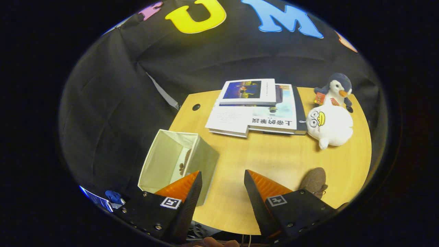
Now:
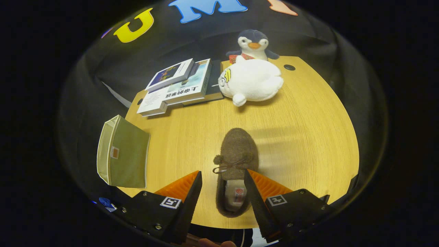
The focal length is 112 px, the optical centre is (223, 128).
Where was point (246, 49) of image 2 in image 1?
[335, 93]
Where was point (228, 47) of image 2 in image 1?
[303, 72]
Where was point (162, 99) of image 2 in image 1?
[247, 122]
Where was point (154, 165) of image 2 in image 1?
[223, 188]
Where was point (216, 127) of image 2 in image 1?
[298, 162]
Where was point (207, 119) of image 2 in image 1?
[290, 152]
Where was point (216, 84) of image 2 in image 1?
[304, 121]
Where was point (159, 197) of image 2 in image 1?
on the gripper
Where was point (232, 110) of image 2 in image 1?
[311, 149]
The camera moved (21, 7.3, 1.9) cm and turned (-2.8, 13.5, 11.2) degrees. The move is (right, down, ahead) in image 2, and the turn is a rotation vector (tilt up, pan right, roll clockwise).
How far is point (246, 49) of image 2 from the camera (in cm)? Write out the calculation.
In image 1: (335, 93)
Lens distortion: too large to triangulate
Depth by eye ≈ 26.1 cm
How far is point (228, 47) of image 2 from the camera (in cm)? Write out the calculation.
In image 1: (303, 72)
Lens distortion: too large to triangulate
Depth by eye ≈ 43.9 cm
